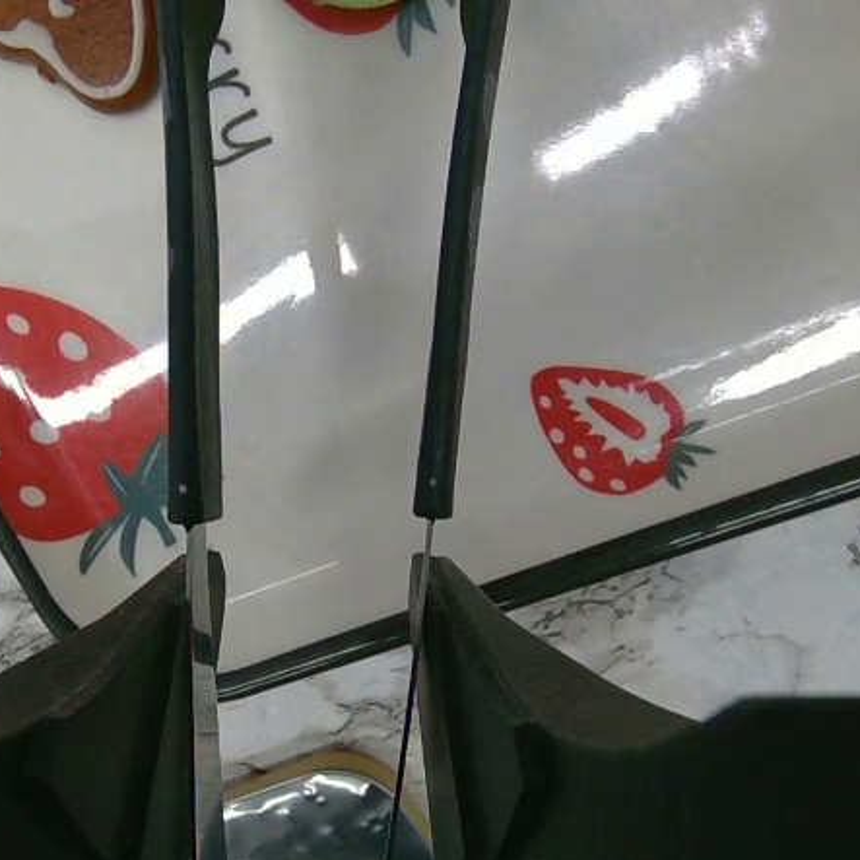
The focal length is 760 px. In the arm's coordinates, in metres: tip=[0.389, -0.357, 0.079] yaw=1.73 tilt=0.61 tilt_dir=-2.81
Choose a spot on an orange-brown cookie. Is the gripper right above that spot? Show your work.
Orange-brown cookie: pixel (96, 47)
Where the gripper would land: (347, 491)
Offset right in the picture ≈ -0.055 m
Offset up in the picture ≈ 0.105 m
Picture right, in the arm's axes = (cos(yaw), sin(yaw)) = (cos(1.73), sin(1.73)) = (-0.159, 0.987)
Picture up, in the arm's axes = (-sin(yaw), cos(yaw)) = (-0.987, -0.159)
Move = offset right × picture right + offset up × picture up = -0.055 × (-0.159, 0.987) + 0.105 × (-0.987, -0.159) = (-0.095, -0.071) m
New position = tip + move = (0.389, -0.357) + (-0.095, -0.071) = (0.294, -0.428) m
Length of the move = √((-0.095)² + (-0.071)²) = 0.119 m
Lined up (within 0.02 m)? 0.119 ≥ 0.02, so no
